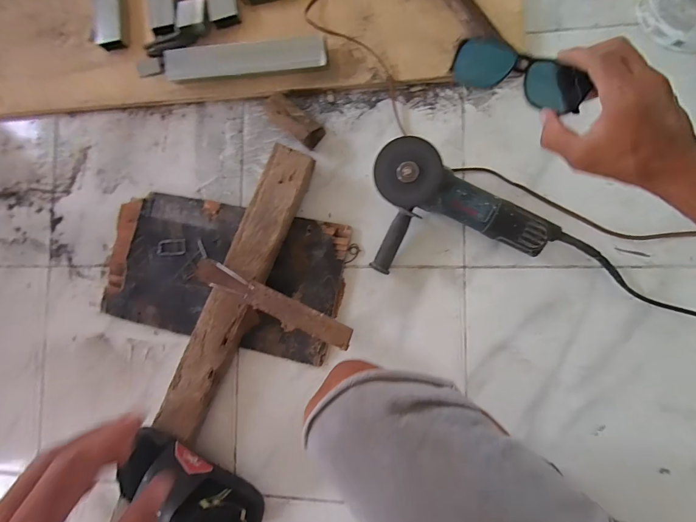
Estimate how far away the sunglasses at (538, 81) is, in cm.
35.5
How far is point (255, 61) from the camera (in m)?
0.617
